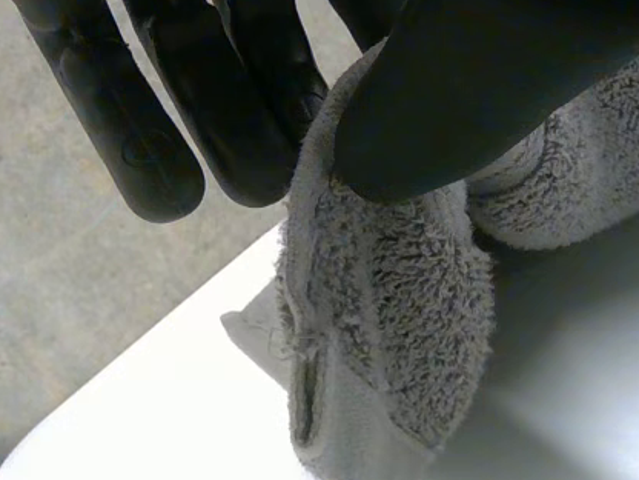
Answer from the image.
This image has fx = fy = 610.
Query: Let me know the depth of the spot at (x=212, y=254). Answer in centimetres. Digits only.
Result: 61.7
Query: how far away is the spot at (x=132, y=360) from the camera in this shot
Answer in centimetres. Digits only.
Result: 56.0
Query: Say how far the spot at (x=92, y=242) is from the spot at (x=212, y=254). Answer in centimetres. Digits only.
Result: 11.6
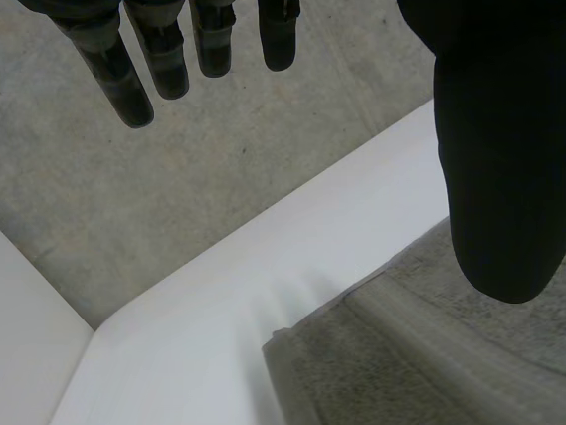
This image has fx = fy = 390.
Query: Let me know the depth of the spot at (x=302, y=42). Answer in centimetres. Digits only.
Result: 61.0
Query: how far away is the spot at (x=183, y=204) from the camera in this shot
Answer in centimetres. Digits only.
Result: 60.5
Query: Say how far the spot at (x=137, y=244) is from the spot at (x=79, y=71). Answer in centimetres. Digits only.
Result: 25.5
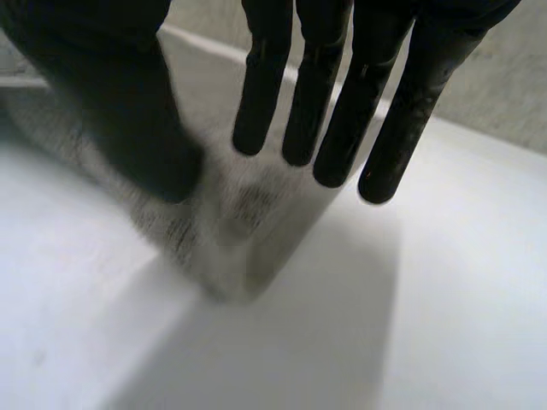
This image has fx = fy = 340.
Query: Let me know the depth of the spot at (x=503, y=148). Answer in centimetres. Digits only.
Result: 49.7
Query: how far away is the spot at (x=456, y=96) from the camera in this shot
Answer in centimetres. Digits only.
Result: 54.6
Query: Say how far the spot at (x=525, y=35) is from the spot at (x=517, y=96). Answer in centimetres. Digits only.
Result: 8.6
